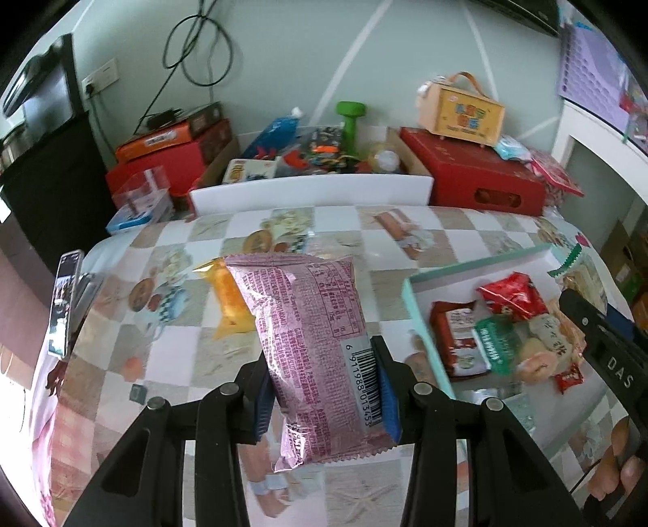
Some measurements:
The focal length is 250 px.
Prompt: From this vantage point, how far off is pixel 279,77?
Response: 45.6 cm

Prompt: Point to an orange-yellow packet. If something is missing from the image, reply 'unknown'.
Response: 231,300

Prompt: Please compute the straight-line distance between pixel 454,254 and pixel 349,371.
Response: 27.2 cm

Prompt: Depth to the red packet at 512,298, please. If something is missing from the image, reply 'unknown'.
Response: 19.4 cm

